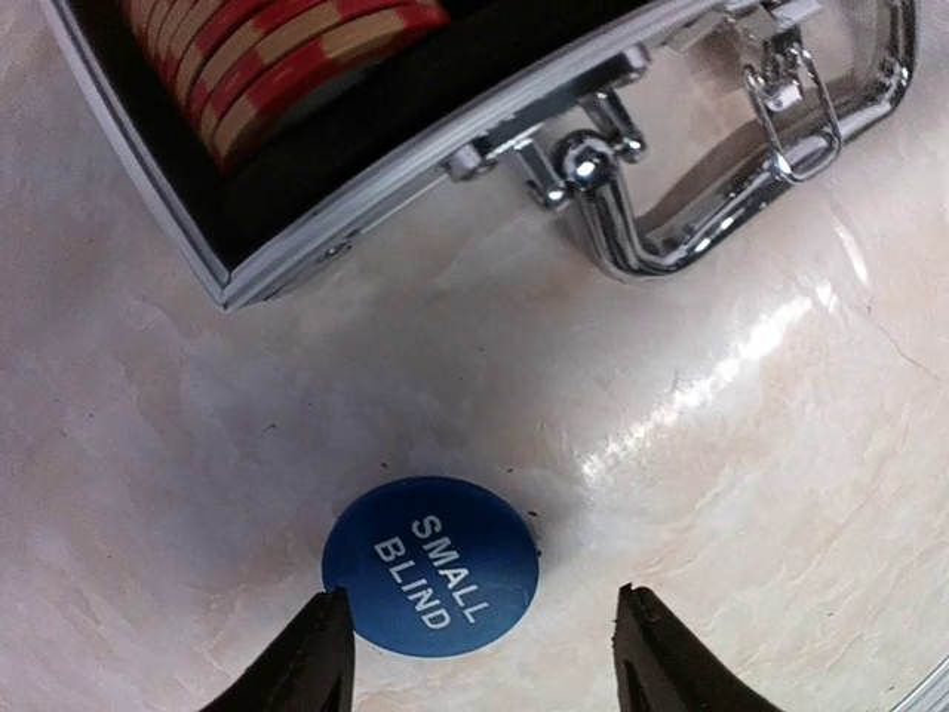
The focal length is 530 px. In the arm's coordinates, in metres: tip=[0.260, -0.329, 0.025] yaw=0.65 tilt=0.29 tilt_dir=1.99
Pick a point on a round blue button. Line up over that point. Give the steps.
Round blue button: at (433, 556)
Where the gripper would land: (478, 583)
Offset right in the picture ≈ -0.009 m
Offset up in the picture ≈ 0.007 m
Picture right, in the arm's axes = (cos(yaw), sin(yaw)) = (cos(0.65), sin(0.65)) = (0.796, 0.605)
Picture up, in the arm's axes = (-sin(yaw), cos(yaw)) = (-0.605, 0.796)
Move = offset right · picture right + offset up · picture up = -0.009 · (0.796, 0.605) + 0.007 · (-0.605, 0.796) = (-0.011, 0.000) m
New position = tip + move = (0.260, -0.329) + (-0.011, 0.000) = (0.249, -0.329) m
Length of the move = √((-0.011)² + 0.000²) = 0.011 m
Lined up before moving (within 0.02 m)? 0.011 < 0.02, so yes
